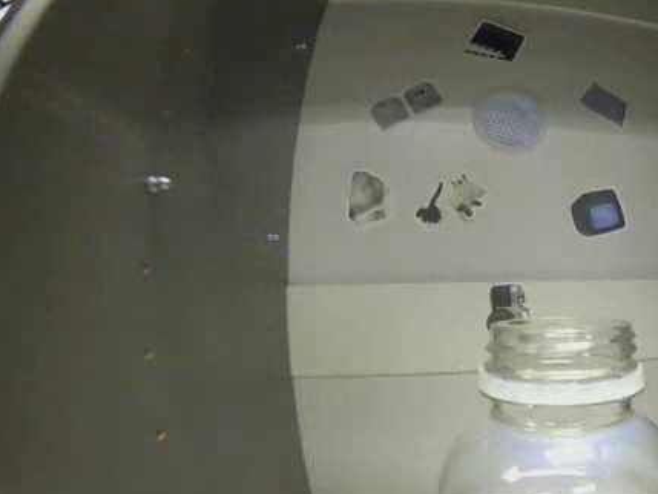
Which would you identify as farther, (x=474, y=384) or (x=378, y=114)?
(x=378, y=114)

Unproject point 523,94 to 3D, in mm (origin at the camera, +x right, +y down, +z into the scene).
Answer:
(158, -157, 391)

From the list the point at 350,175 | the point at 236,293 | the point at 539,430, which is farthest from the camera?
the point at 350,175

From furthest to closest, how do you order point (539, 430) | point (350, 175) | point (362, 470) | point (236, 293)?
point (350, 175), point (362, 470), point (236, 293), point (539, 430)

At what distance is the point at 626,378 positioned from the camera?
0.089m

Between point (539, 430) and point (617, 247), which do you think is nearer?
point (539, 430)

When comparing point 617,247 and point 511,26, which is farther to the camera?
point 511,26

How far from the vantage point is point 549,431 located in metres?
0.092

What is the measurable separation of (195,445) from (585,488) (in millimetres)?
189

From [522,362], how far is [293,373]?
282mm

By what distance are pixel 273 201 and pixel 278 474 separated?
0.211 meters

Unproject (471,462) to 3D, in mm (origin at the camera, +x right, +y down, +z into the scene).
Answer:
(31, 58, 103)

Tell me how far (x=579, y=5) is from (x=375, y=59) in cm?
21.8

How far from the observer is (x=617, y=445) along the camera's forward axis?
3.36 inches

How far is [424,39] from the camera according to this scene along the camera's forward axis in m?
0.419

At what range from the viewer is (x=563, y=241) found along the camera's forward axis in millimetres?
354

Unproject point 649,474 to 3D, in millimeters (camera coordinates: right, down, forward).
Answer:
(67, 59, 80)

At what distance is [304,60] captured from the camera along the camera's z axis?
0.408 meters

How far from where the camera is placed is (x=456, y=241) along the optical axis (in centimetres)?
36.7

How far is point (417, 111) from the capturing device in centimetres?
40.1

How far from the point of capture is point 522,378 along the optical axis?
9.8 cm

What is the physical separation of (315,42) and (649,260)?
374 mm

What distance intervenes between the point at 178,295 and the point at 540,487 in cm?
18.8
